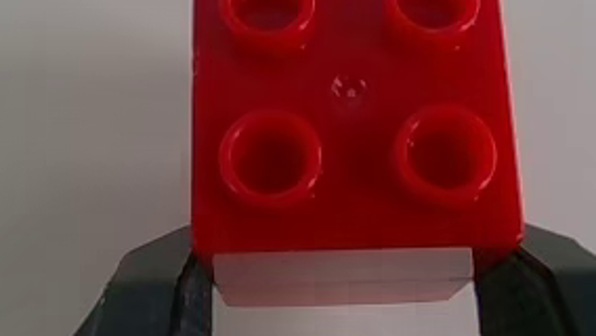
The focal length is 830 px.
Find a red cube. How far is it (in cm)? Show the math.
Position in the image: (353, 129)
Edge pixels: (194, 130), (510, 123)
Size in the image = sqrt((510 - 194)^2 + (130 - 123)^2) = 316 px
Real size ≈ 3.2 cm
Depth = focal length * real size / size in the image = 830 * 3.2 / 316 = 8.4 cm
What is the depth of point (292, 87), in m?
0.085
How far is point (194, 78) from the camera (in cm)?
8.7
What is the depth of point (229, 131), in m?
0.081
